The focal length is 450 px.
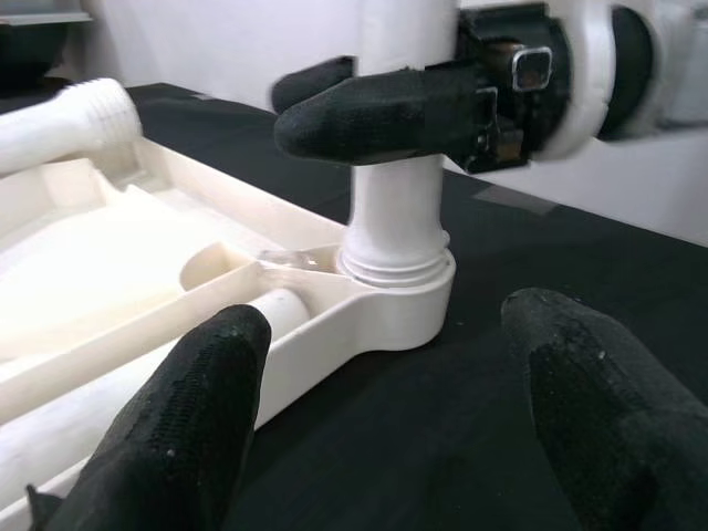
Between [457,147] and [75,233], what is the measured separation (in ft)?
0.974

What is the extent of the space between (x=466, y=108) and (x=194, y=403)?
12.1 cm

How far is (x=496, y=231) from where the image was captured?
35.9 cm

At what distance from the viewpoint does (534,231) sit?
0.359 metres

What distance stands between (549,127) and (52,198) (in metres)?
0.346

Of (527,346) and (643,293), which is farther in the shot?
(643,293)

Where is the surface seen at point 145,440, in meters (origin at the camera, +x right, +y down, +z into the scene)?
(-0.028, 0.023, 0.060)

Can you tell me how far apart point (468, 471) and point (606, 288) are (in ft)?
0.573

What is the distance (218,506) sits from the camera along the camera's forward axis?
69 millimetres

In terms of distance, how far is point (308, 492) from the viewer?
0.178 m

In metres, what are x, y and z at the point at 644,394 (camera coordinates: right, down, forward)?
(0.039, 0.018, 0.061)

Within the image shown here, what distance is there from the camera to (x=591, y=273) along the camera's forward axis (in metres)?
0.308

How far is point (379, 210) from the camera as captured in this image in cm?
19.8

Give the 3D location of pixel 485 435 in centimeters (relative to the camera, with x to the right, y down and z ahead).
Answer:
(5.7, 7.5, 20.0)

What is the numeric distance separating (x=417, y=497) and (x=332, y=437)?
0.043 metres

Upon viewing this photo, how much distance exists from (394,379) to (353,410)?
0.027 m

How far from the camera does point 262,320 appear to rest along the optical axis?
10.0 centimetres

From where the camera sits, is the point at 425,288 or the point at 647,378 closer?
the point at 647,378

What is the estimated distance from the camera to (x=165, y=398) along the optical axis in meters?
0.065

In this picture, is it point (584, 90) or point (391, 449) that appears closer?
point (584, 90)

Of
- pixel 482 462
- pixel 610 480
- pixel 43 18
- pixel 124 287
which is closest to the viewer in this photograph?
pixel 610 480

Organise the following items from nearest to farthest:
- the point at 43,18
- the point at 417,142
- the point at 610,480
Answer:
the point at 610,480, the point at 417,142, the point at 43,18

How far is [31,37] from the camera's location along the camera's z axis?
0.812 meters
